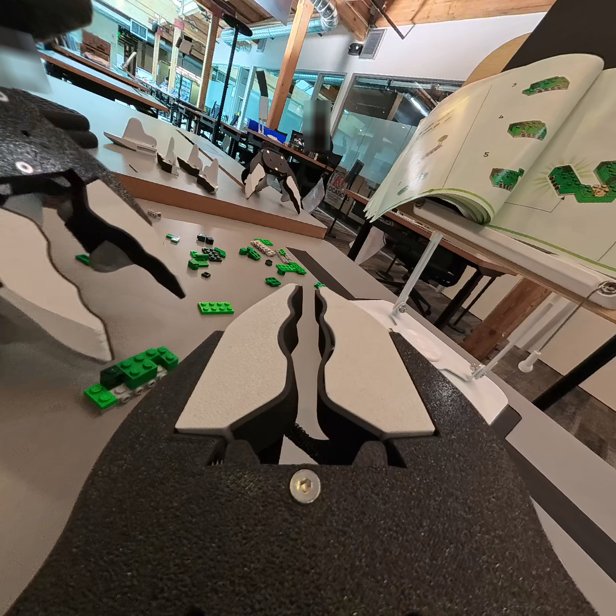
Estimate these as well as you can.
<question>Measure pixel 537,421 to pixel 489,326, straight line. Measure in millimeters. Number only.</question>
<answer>2100</answer>
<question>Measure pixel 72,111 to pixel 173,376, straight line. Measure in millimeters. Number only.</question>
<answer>579</answer>
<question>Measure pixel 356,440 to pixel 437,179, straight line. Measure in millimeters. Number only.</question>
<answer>273</answer>
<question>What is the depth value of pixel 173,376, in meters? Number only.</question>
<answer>0.076</answer>
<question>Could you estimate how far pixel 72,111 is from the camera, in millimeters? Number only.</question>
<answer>410</answer>
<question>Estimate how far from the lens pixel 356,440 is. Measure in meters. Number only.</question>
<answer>0.068</answer>
